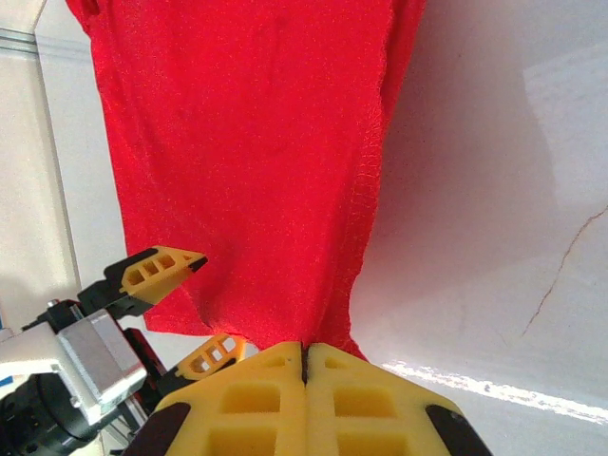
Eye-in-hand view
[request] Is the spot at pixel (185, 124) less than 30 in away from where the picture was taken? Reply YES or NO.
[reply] YES
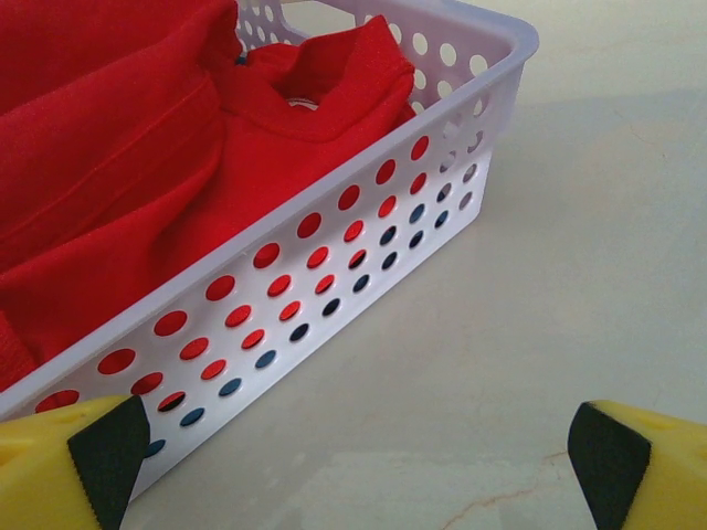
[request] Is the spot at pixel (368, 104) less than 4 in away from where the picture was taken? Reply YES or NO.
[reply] NO
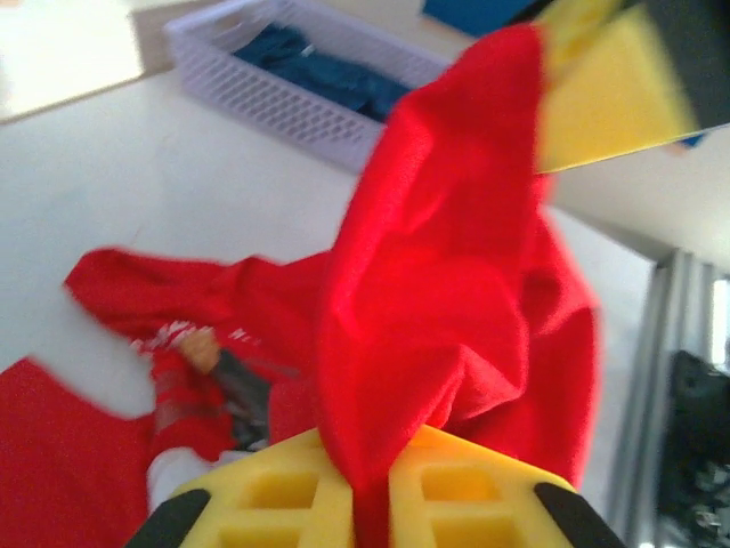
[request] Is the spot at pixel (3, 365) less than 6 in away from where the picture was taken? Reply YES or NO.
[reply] NO
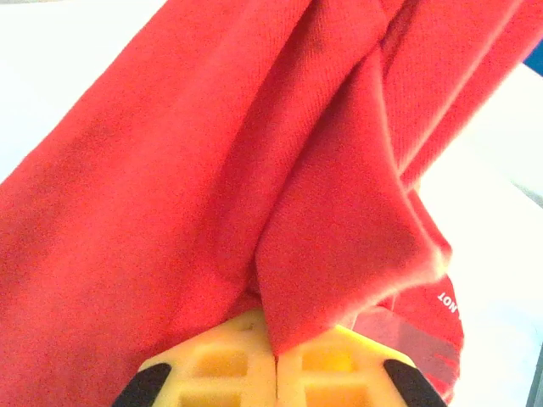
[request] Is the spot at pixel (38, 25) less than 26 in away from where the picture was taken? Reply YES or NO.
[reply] YES
